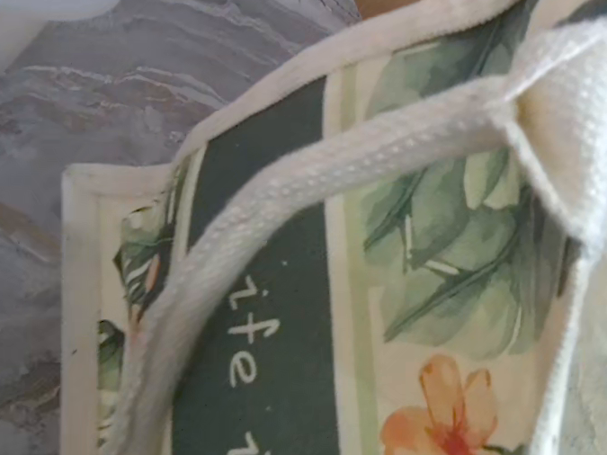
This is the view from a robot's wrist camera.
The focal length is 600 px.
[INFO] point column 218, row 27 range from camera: 46.9cm.
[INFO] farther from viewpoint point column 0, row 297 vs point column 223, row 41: Point column 223, row 41.
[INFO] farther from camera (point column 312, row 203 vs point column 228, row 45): Point column 228, row 45.
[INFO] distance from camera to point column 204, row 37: 46.1cm.
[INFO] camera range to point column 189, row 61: 44.4cm.
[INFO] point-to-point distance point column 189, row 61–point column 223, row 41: 3.4cm.
